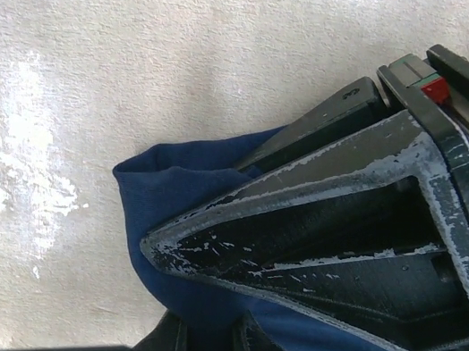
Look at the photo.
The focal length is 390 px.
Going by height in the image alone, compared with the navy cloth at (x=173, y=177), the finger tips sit lower.
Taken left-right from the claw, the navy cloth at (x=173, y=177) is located 0.011 meters left.
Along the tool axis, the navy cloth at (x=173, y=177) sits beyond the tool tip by 0.008 meters.
